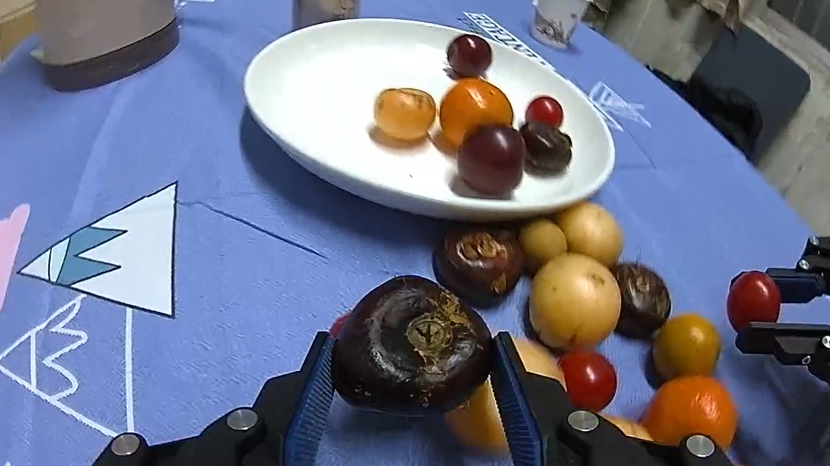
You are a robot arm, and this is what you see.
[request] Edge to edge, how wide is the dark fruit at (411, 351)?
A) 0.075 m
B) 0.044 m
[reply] B)
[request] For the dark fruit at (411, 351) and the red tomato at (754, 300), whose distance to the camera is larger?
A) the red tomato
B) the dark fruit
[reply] A)
